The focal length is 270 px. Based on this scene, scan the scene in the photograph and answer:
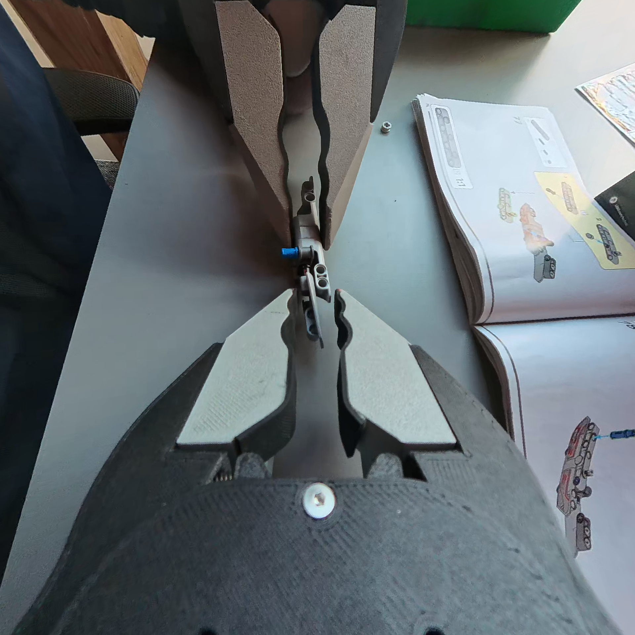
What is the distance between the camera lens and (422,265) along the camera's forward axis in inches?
7.11

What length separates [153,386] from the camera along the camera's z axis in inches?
5.58

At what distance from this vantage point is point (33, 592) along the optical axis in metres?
0.11

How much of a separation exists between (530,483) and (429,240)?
16.2cm

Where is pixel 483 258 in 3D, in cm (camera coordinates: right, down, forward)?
(10.1, -3.6, 16.2)

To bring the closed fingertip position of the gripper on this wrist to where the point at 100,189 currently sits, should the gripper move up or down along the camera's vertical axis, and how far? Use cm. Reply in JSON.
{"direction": "up", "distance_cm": 9.8}

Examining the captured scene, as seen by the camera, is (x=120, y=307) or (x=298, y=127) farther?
(x=298, y=127)

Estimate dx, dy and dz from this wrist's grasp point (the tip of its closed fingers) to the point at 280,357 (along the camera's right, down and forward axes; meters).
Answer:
(-0.012, 0.027, -0.063)

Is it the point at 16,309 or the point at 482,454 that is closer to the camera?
the point at 482,454

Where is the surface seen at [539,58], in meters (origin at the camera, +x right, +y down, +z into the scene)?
(0.219, -0.255, 0.263)

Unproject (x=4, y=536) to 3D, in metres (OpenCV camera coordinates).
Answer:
(-0.209, 0.146, 0.178)

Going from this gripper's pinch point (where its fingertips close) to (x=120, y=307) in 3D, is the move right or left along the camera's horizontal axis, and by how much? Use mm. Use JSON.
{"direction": "left", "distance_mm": 112}

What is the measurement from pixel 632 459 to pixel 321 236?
217 millimetres

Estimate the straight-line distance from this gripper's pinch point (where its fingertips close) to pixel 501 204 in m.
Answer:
0.15

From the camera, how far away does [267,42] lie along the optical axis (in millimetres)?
113

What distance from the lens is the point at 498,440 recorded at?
0.06 m

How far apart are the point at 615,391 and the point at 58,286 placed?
0.35 metres

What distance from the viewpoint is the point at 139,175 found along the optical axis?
179 mm

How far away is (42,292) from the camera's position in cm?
16.9

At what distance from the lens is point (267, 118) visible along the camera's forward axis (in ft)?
0.40

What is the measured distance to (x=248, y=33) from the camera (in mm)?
112

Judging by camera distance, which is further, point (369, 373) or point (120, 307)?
point (120, 307)

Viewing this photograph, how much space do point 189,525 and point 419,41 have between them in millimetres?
381

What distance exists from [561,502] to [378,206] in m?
0.20

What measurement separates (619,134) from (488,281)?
0.778ft

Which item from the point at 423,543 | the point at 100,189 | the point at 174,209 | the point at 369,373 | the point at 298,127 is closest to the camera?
the point at 423,543

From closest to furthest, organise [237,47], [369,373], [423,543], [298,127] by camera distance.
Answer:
[423,543] → [369,373] → [237,47] → [298,127]
